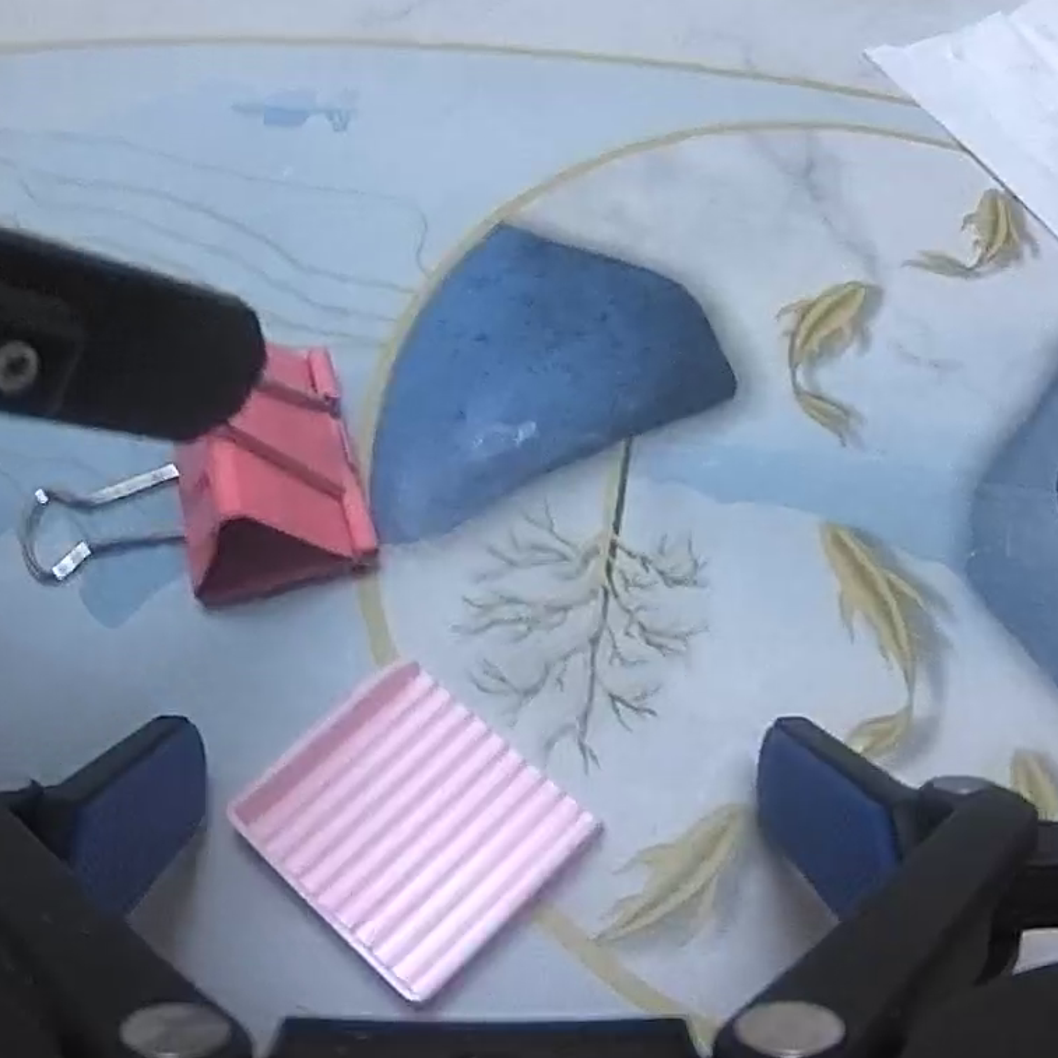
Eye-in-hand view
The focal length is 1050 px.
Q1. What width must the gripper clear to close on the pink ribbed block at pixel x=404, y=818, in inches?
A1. 1.7 inches.

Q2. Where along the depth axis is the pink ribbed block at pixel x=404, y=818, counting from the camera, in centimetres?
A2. 15.6 centimetres.

